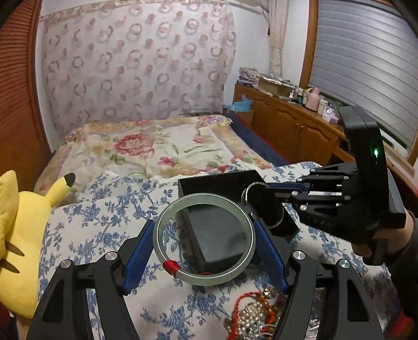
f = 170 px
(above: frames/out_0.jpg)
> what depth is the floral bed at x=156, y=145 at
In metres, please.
~0.99 m.
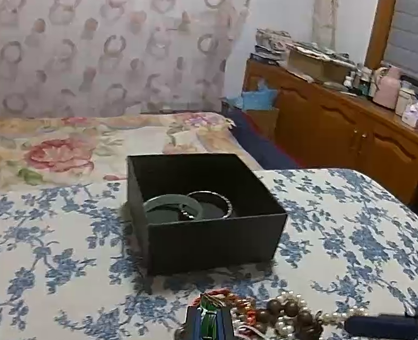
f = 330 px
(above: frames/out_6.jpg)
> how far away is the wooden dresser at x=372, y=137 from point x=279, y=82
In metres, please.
~0.80 m.
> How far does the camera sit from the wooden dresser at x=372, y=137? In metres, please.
~1.50 m.
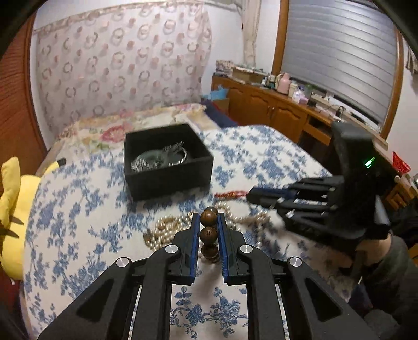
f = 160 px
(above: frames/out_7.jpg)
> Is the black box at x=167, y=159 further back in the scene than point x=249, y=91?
Nope.
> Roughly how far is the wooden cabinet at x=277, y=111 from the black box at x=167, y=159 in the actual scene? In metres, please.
~1.41 m.
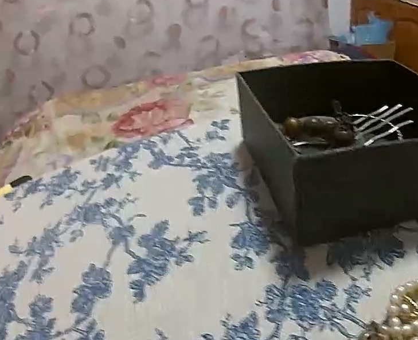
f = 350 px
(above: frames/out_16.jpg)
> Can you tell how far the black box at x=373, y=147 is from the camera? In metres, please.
~0.15 m.
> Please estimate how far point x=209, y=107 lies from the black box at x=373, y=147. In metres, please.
~0.95 m.
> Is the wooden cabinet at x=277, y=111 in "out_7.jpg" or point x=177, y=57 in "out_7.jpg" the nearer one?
The wooden cabinet at x=277, y=111 in "out_7.jpg".
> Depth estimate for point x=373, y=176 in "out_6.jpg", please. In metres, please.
~1.50 m.
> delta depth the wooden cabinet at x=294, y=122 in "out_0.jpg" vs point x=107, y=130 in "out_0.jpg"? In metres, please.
~0.36 m.
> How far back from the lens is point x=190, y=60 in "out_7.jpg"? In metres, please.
~1.69 m.
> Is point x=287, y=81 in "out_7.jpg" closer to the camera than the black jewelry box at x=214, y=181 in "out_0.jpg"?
Nope.
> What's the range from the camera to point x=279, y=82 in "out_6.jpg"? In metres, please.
~2.10 m.
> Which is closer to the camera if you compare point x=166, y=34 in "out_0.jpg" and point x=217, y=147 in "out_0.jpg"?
Point x=217, y=147 in "out_0.jpg".
